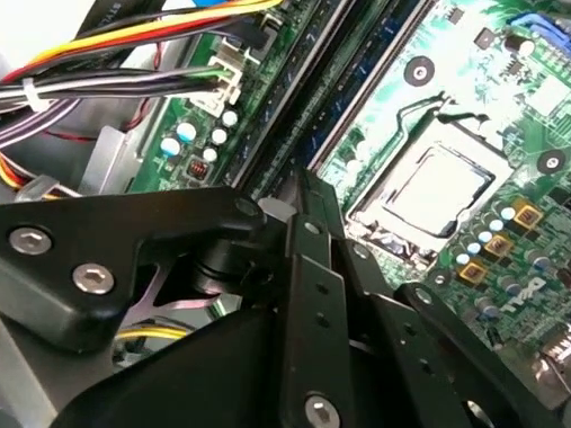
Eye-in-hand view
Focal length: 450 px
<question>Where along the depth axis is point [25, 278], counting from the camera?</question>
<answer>About 6.7 centimetres.</answer>
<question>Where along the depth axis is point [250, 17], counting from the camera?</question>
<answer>About 13.8 centimetres.</answer>
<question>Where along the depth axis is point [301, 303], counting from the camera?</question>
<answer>About 8.5 centimetres.</answer>
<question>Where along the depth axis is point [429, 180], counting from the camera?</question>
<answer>About 19.7 centimetres.</answer>
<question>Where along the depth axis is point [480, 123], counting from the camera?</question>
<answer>About 18.8 centimetres.</answer>
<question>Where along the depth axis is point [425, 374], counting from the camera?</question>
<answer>About 8.1 centimetres.</answer>
